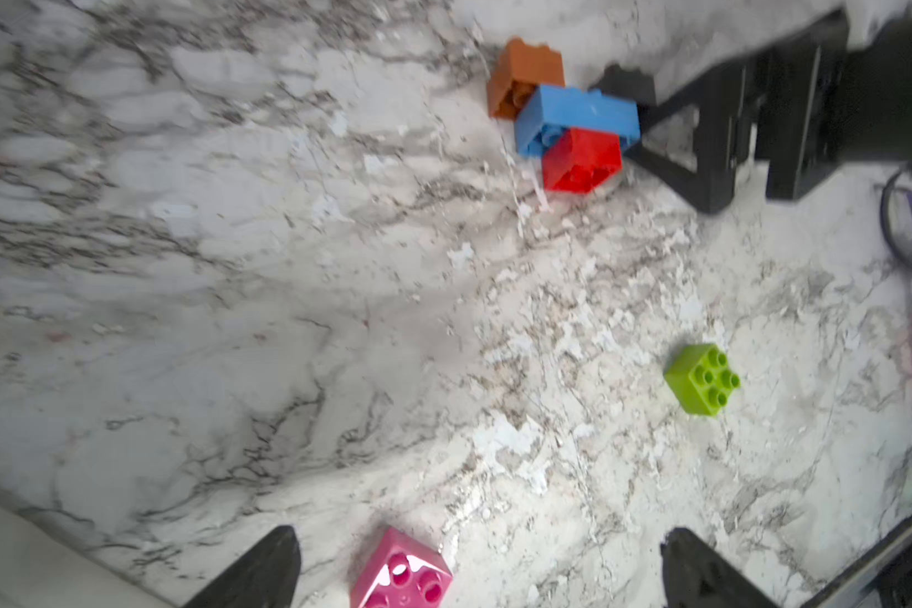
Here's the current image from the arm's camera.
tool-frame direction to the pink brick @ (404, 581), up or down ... Down.
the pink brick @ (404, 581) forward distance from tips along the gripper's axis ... 1.2 in.
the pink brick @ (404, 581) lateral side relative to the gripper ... Left.
